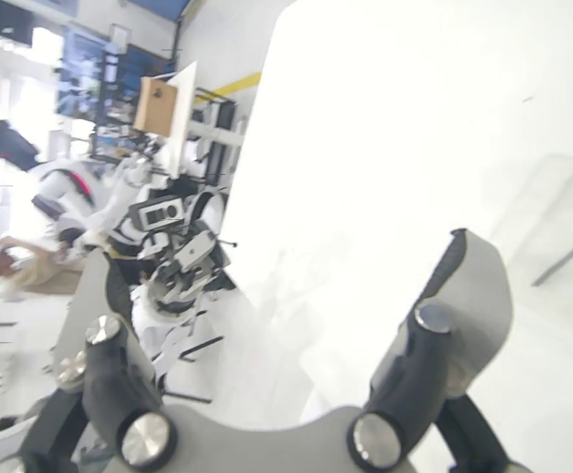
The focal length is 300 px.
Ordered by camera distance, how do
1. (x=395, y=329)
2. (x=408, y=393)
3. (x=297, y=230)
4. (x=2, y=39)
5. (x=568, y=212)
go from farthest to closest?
1. (x=2, y=39)
2. (x=297, y=230)
3. (x=395, y=329)
4. (x=568, y=212)
5. (x=408, y=393)

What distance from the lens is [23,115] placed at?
13.160 feet

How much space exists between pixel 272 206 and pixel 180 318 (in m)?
0.260

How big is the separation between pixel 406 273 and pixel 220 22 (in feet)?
12.516

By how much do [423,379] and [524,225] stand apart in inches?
8.66

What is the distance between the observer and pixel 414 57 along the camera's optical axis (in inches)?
12.70

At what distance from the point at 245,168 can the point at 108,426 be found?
667 millimetres

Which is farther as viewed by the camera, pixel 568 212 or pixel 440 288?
pixel 568 212

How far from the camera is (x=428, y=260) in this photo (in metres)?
0.290

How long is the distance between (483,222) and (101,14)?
5326 mm

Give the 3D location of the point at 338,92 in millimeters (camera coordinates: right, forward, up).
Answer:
(78, 433, 216)

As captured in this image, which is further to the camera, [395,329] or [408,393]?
[395,329]

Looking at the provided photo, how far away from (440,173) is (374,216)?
91 millimetres

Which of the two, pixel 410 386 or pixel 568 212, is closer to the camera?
pixel 410 386

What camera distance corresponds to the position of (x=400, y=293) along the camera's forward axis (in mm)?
316

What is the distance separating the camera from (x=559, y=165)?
209 millimetres

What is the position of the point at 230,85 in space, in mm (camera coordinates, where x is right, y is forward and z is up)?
(-529, 2773, 1446)

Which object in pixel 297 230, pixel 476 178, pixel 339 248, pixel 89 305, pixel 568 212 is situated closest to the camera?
pixel 89 305

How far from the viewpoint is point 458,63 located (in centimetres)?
27.8

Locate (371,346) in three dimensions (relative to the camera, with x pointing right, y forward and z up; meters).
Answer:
(0.097, 0.338, -0.125)

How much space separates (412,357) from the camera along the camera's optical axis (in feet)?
0.243

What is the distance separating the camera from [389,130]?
1.134 feet

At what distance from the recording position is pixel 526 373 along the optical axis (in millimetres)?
214
